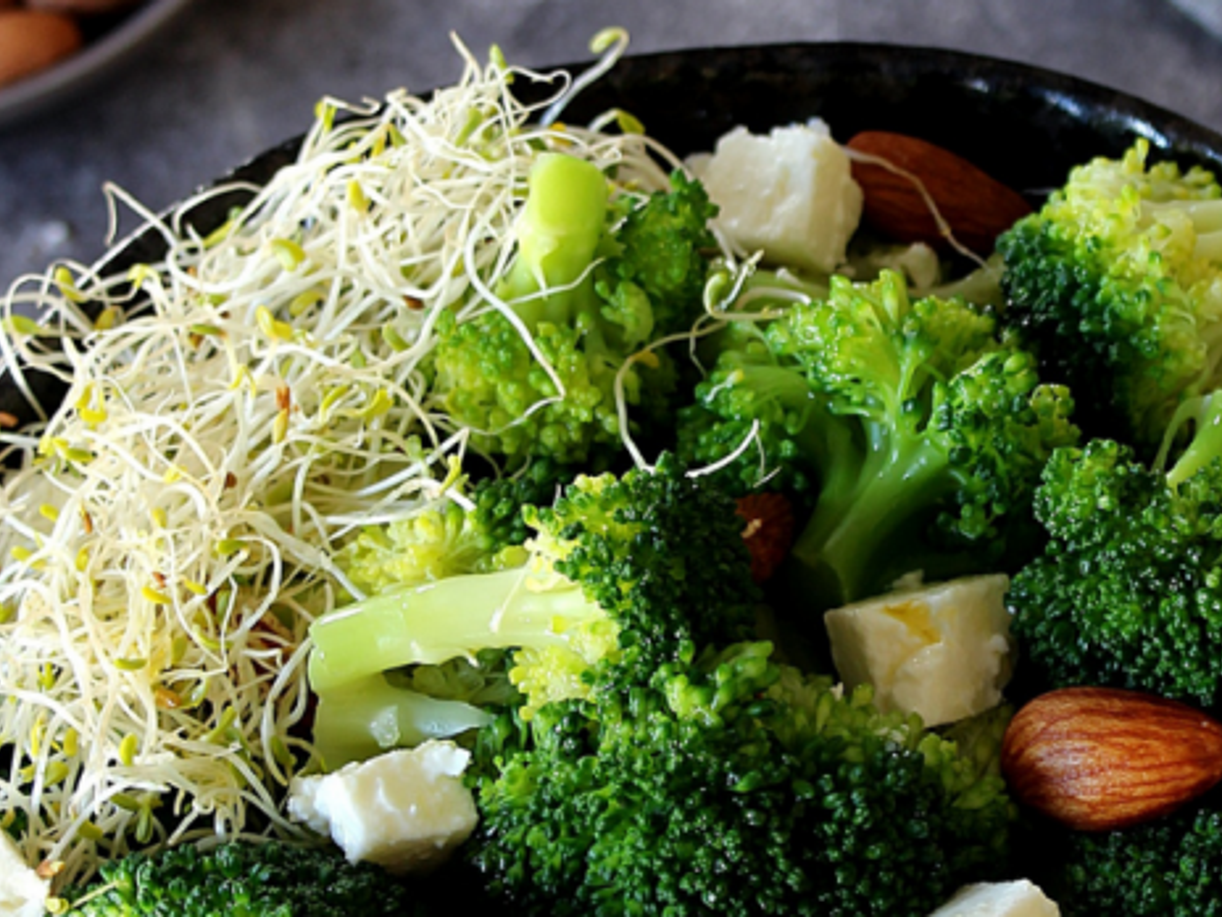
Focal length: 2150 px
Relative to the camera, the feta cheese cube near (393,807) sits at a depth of 0.203 meters.
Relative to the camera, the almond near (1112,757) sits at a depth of 0.205 meters.
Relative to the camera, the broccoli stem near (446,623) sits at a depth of 0.212 meters.
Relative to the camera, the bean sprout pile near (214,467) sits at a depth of 0.227 meters.
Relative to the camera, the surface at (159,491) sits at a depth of 0.226 meters.
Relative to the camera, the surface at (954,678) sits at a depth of 0.213 meters.
